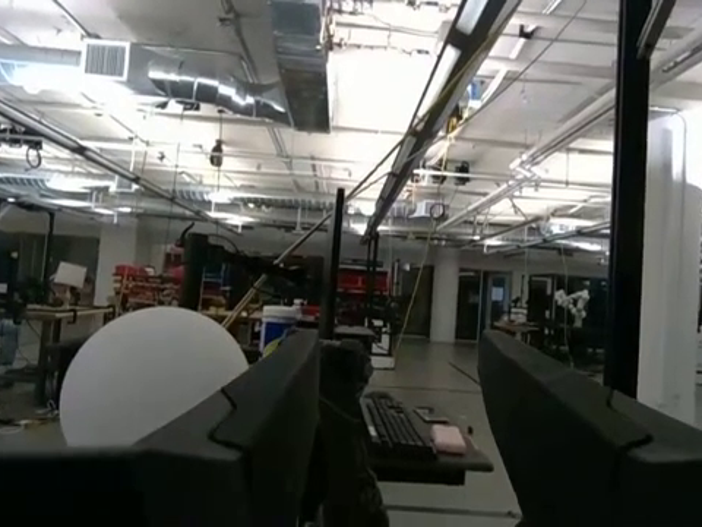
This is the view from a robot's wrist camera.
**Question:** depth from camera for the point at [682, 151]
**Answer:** Approximately 3.51 m.

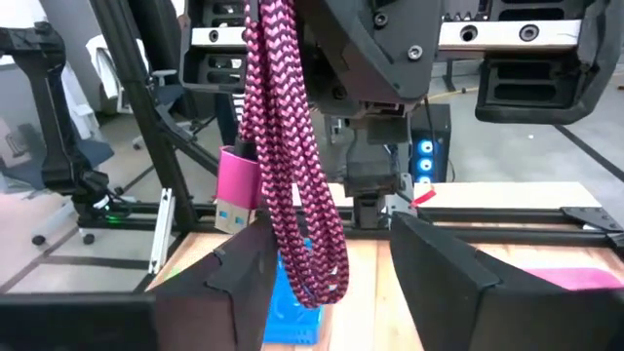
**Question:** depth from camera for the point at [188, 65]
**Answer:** Approximately 0.14 m.

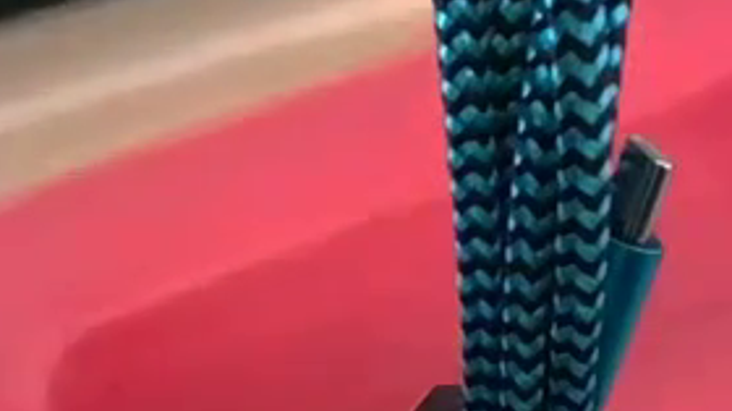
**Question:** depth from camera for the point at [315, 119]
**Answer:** Approximately 0.23 m.

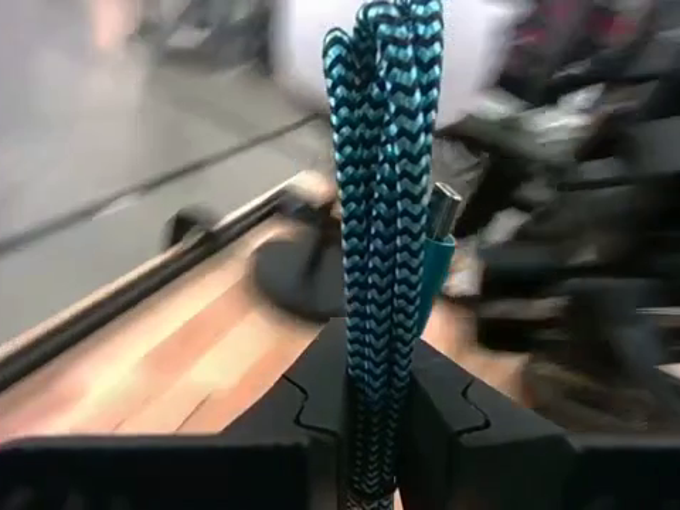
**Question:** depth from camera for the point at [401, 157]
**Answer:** Approximately 0.07 m.

